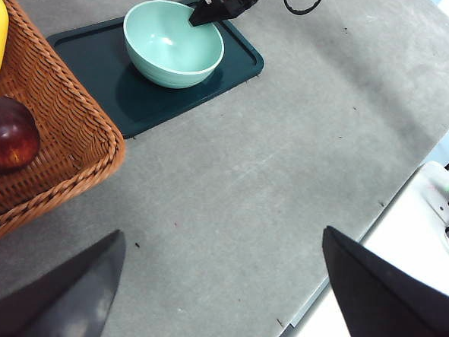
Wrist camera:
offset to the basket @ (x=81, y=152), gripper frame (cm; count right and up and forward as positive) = -14.3, -4.6, 21.6
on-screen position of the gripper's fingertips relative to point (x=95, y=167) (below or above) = below
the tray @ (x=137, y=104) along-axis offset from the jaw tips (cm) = 30.4
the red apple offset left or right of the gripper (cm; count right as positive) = -17.8
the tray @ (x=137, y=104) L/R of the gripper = left
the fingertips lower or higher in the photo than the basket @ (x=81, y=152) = lower
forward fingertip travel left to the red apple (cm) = 16.6
